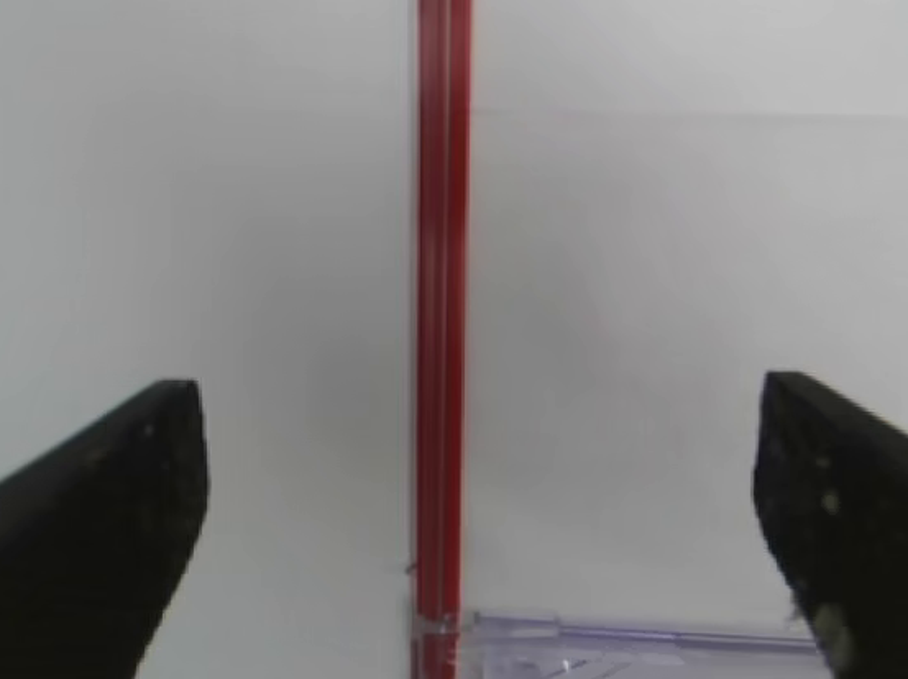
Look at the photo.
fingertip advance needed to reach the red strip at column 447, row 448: 5.9 cm
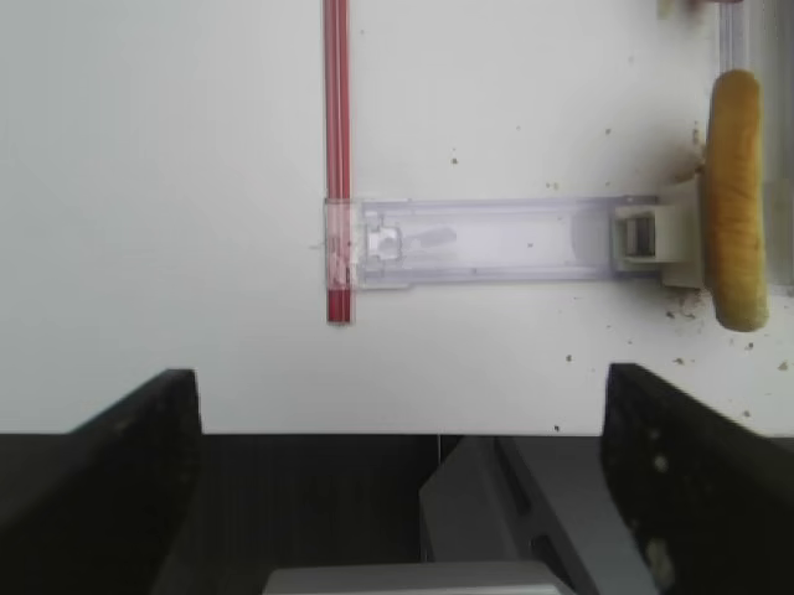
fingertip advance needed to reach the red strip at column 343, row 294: 14.0 cm
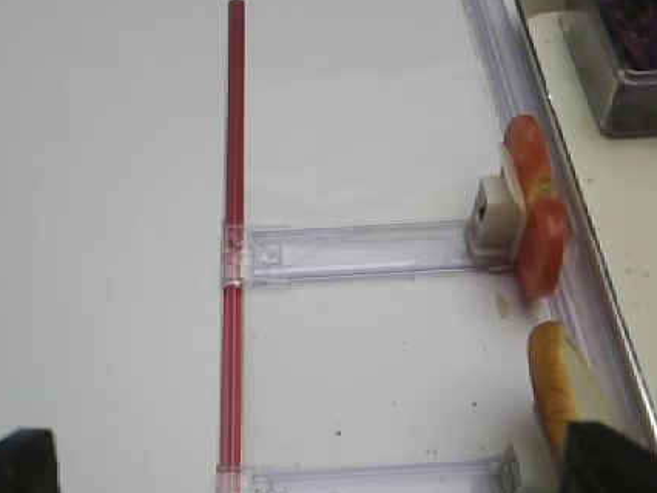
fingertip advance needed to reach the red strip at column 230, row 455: 19.6 cm
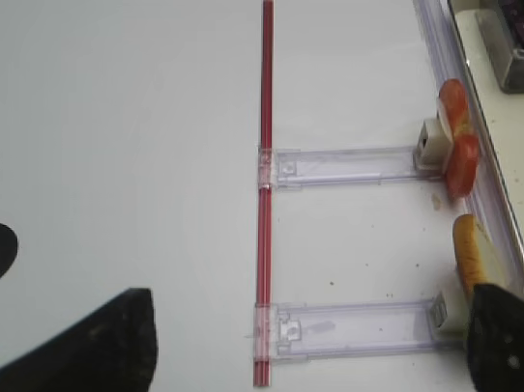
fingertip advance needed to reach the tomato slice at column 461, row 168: 22.1 cm
